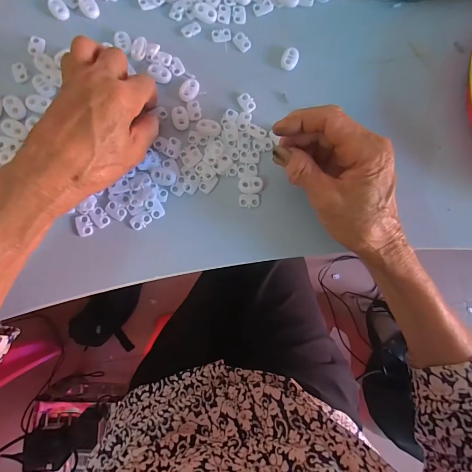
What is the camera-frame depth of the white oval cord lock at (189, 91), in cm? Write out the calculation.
Edge pixels: (189, 78), (189, 101)
Actual span across the line of sight ≈ 2.1 cm
Span in pixels = 101 − 78 = 23 px
Focal length ≈ 310 px
Depth = focal length × actual span ÷ span in pixels = 310 × 2.1 ÷ 23 = 28.3 cm
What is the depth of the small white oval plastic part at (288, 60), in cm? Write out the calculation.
Edge pixels: (290, 47), (290, 70)
Actual span across the line of sight ≈ 2.3 cm
Span in pixels = 70 − 47 = 23 px
Depth = focal length × actual span ÷ span in pixels = 310 × 2.3 ÷ 23 = 31.0 cm
